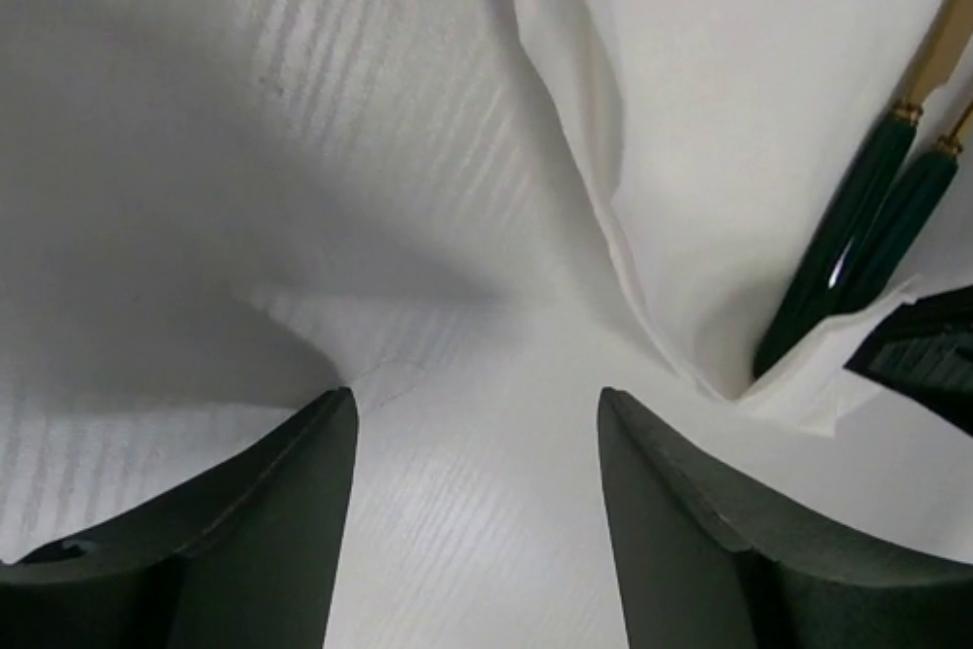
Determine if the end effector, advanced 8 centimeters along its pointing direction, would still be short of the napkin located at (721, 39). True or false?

False.

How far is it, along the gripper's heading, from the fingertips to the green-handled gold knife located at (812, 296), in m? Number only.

0.058

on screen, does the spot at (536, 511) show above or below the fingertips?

Below.

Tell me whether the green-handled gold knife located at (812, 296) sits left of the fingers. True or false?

False.

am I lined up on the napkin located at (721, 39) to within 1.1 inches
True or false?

False.

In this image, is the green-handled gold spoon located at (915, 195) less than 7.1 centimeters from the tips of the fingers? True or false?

False.

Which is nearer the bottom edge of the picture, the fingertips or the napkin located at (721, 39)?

The fingertips.

